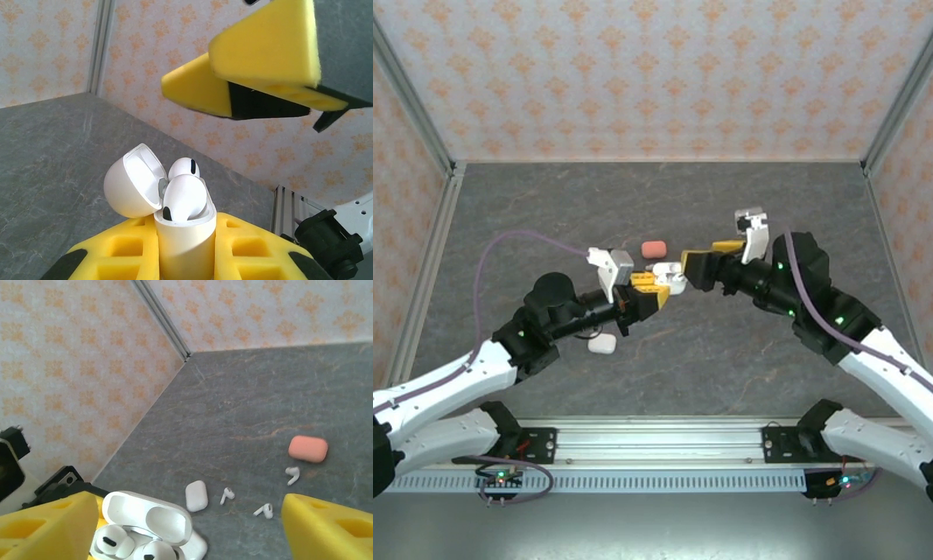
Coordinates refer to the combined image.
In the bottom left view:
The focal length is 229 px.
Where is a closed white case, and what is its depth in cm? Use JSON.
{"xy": [196, 495], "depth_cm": 44.8}
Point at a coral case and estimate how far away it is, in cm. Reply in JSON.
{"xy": [308, 448], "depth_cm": 39.0}
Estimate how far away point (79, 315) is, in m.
0.67
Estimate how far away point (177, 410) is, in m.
0.70
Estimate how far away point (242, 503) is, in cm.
40.9
